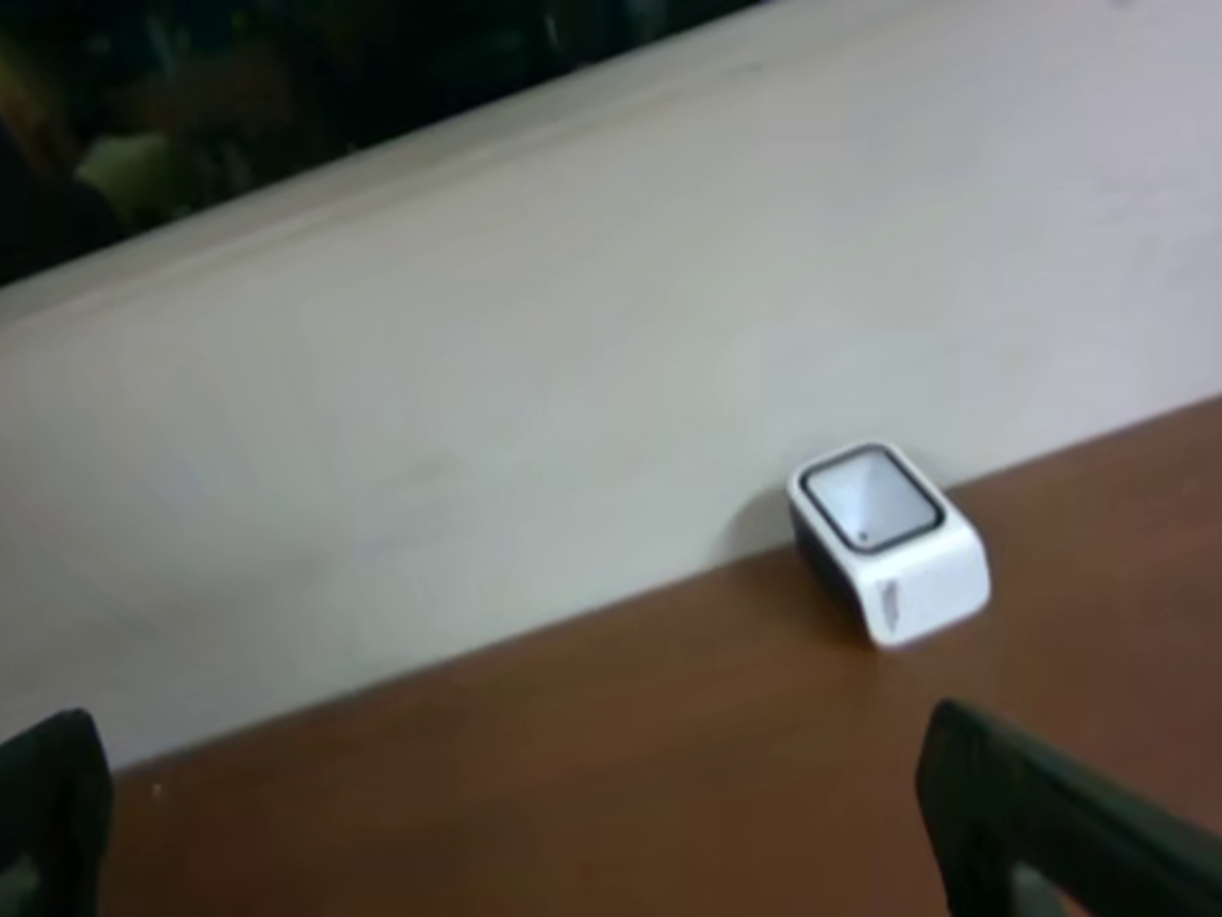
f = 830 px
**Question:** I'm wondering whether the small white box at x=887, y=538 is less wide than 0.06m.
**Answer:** No.

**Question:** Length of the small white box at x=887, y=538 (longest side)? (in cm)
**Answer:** Approx. 14.1cm.

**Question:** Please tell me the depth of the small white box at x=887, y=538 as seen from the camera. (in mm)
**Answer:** Approx. 549mm.

